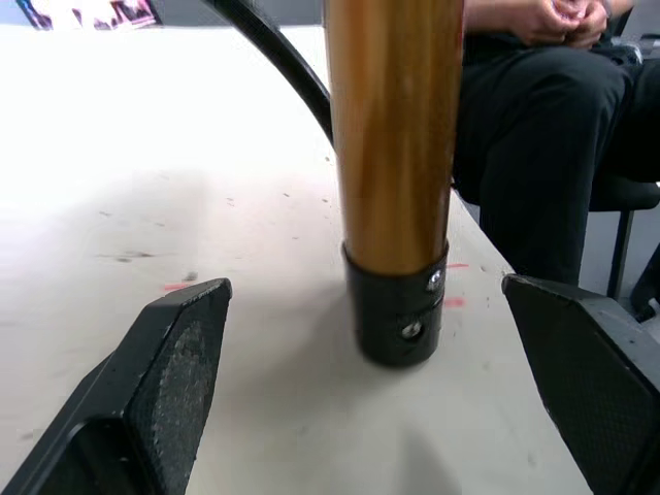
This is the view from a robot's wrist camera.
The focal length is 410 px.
(1) Range to the surface at [486, 474]?
[A] 0.101 m
[B] 0.056 m
Solution: [A]
(2) Range to the surface at [363, 314]?
[A] 0.120 m
[B] 0.058 m
[C] 0.083 m
[D] 0.173 m
Solution: [A]
(3) Range to the surface at [296, 235]?
[A] 0.184 m
[B] 0.394 m
Solution: [A]
(4) Range to the surface at [584, 457]?
[A] 0.157 m
[B] 0.072 m
Solution: [B]
(5) Range to the surface at [316, 360]?
[A] 0.327 m
[B] 0.205 m
[C] 0.080 m
[D] 0.128 m
Solution: [D]
